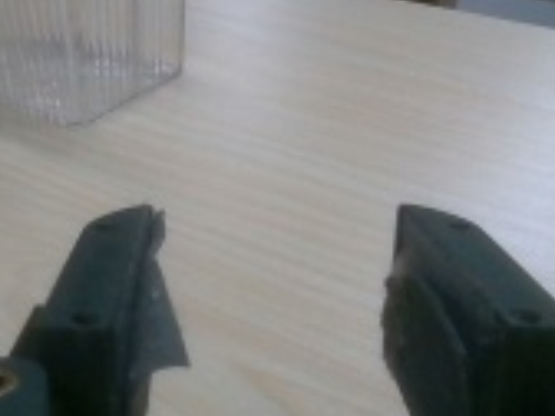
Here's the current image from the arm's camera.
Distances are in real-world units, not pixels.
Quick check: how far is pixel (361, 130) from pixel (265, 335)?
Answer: About 13.8cm.
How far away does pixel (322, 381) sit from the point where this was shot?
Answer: About 19.6cm from the camera.
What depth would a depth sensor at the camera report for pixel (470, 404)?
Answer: I'd estimate 7.6cm.
